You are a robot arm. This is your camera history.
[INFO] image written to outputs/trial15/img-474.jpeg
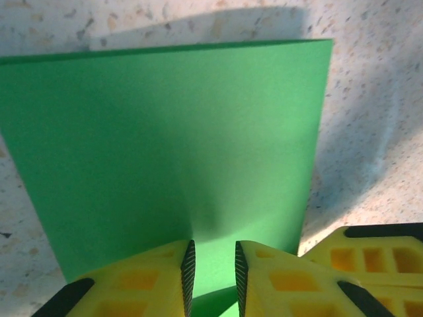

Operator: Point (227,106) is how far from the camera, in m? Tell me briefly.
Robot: It's about 0.076 m away.
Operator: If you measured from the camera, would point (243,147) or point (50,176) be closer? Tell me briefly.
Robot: Point (50,176) is in front.
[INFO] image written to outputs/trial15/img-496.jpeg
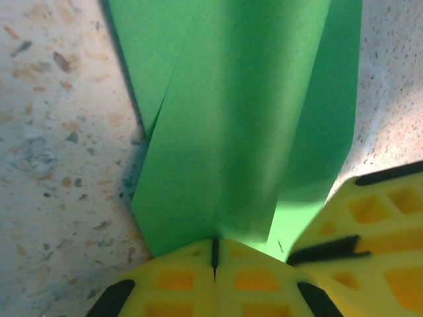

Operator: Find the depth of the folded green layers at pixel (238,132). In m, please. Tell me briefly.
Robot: Estimated at 0.080 m.
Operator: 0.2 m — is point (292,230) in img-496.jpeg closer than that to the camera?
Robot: Yes
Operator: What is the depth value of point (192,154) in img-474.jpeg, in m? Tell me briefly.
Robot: Its depth is about 0.077 m.
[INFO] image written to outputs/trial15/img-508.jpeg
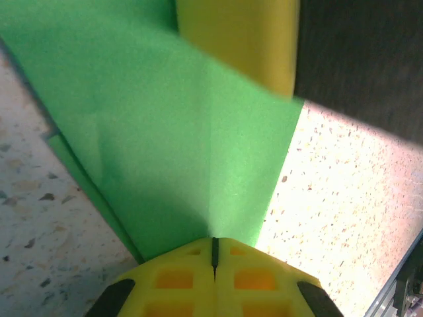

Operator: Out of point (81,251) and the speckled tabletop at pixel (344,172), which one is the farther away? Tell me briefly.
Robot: The speckled tabletop at pixel (344,172) is further away.
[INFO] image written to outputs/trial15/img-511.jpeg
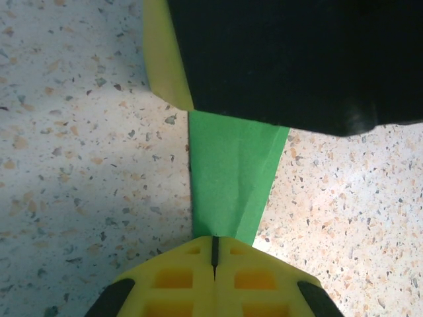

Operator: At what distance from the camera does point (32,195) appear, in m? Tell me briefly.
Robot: 0.077 m or so.
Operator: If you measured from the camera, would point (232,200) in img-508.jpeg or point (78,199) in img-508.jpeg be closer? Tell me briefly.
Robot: Point (78,199) in img-508.jpeg is closest.
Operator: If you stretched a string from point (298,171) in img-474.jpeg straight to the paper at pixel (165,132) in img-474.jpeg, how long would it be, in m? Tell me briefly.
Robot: About 0.064 m, straight-line.
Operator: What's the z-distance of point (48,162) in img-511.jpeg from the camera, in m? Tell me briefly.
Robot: About 0.079 m.
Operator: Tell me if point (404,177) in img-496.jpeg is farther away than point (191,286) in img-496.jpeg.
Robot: Yes
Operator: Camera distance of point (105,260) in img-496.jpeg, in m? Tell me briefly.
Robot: That's 0.069 m.
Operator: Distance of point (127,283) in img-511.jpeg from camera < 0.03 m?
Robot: No
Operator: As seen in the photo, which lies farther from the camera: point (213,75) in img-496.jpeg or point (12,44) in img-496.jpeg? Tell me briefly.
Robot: My answer is point (213,75) in img-496.jpeg.
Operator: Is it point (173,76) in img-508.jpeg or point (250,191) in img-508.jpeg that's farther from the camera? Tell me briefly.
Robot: Point (250,191) in img-508.jpeg is further away.
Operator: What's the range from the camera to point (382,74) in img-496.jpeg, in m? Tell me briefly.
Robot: 0.134 m.
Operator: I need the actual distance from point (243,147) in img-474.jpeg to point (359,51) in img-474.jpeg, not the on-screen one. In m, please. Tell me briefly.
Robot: Just about 0.081 m.
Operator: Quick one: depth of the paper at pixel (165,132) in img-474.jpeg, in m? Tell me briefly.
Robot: I'd estimate 0.069 m.
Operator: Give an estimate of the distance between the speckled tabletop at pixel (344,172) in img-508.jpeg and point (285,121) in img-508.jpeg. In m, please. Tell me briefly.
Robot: Somewhere around 0.074 m.
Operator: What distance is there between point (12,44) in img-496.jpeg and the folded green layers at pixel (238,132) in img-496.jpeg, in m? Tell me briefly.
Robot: Roughly 0.057 m.
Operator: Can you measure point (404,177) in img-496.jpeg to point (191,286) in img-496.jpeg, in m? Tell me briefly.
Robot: Approximately 0.078 m.
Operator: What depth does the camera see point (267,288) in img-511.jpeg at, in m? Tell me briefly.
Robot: I'd say 0.071 m.
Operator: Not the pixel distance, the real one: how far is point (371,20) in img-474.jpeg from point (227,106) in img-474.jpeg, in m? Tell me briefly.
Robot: That's roughly 0.090 m.
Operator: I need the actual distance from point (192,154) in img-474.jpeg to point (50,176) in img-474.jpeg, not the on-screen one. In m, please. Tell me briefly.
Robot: Around 0.037 m.
